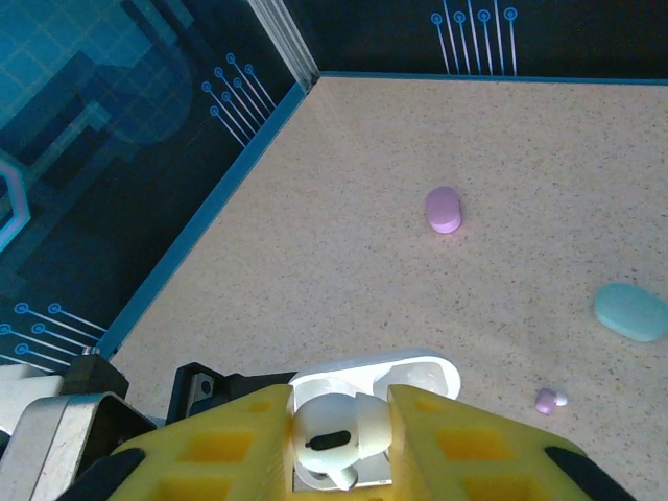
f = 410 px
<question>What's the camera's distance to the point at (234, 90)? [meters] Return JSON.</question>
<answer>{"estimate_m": 0.774}</answer>
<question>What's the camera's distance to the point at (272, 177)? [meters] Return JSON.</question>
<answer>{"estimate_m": 0.720}</answer>
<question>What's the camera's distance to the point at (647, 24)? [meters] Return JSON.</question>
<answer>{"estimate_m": 0.471}</answer>
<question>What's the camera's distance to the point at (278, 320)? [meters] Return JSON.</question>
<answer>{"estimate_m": 0.551}</answer>
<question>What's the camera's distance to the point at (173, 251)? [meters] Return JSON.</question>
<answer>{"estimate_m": 0.753}</answer>
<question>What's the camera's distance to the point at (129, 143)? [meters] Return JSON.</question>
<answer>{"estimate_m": 0.661}</answer>
